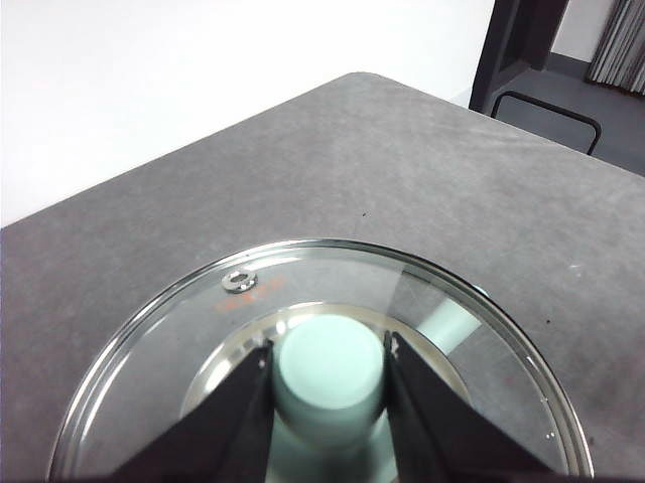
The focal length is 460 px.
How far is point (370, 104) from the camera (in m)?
0.791
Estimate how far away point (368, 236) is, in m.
0.549
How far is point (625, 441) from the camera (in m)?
0.384
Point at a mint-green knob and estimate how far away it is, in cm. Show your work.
Pixel: (328, 366)
Edges: (329, 315), (329, 449)
Apparent span = 449 − 315 = 134 px
Real span ≈ 3.0 cm
Distance = focal length × real span ÷ apparent span = 460 × 3.0 ÷ 134 = 10.3 cm
